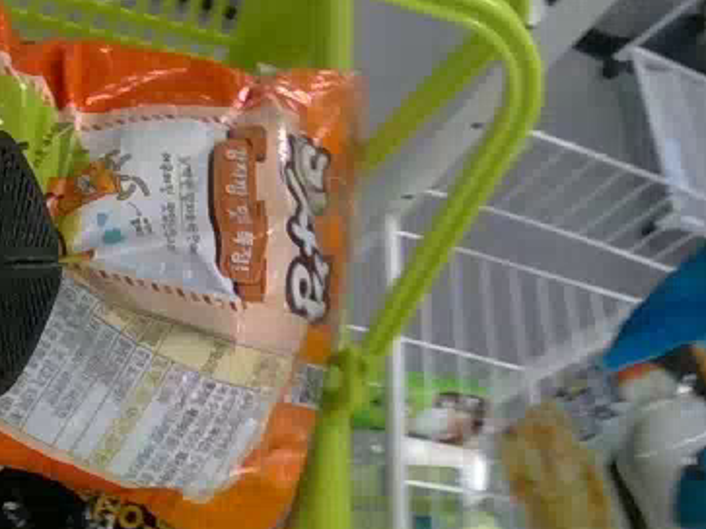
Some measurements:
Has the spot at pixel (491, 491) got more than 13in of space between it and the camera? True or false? True
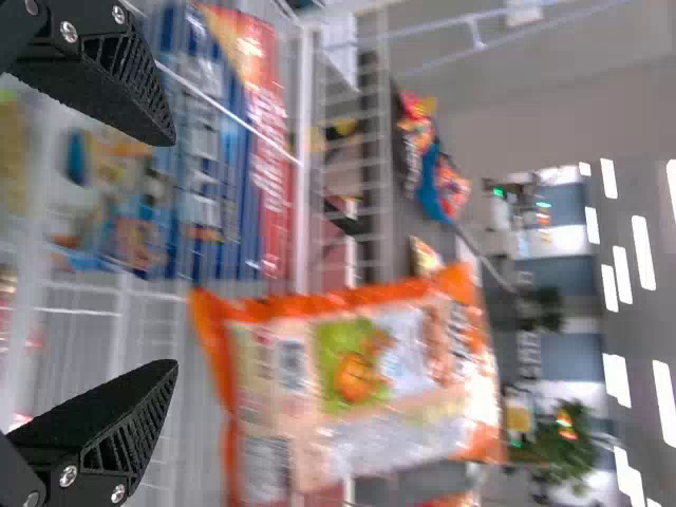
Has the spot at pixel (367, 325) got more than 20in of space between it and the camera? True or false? False
